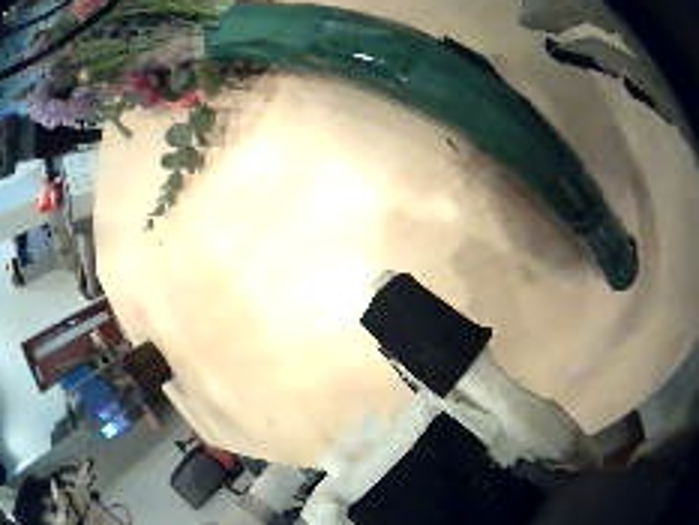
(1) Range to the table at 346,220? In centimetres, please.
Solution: Estimated at 15 centimetres.
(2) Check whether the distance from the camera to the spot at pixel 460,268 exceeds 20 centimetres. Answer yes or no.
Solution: No.
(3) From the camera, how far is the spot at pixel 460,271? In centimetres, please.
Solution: Estimated at 13 centimetres.
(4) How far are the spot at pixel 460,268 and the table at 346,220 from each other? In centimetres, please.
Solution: ~8 centimetres
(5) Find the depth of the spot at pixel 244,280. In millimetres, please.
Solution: It's roughly 203 millimetres from the lens.
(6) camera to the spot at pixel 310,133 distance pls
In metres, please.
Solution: About 0.14 metres from the camera.
